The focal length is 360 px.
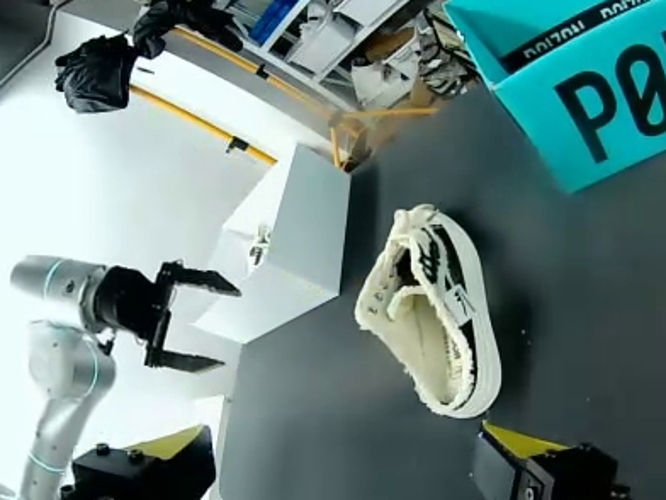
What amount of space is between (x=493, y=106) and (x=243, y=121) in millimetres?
2154

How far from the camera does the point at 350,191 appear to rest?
0.73m

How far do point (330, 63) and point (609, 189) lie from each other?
2.30 meters

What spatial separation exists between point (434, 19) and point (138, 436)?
2.35 meters

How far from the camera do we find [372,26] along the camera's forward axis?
1.91m

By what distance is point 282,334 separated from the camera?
0.69 m

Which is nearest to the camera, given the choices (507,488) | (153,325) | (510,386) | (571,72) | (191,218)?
(507,488)

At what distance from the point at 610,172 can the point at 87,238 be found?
185.8cm

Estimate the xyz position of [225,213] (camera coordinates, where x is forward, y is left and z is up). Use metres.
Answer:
(2.001, 0.620, 0.223)

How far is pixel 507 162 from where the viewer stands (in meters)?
0.41

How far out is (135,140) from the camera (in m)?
1.78

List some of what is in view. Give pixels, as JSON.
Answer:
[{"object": "shoe", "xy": [434, 312]}]

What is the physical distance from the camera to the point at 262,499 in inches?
19.99

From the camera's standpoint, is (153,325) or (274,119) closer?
(153,325)

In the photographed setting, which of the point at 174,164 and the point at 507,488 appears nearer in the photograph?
the point at 507,488

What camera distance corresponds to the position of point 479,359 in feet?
0.92

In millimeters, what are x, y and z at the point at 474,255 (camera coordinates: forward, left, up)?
(378, -158, -3)

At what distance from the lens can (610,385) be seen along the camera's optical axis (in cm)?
20.3
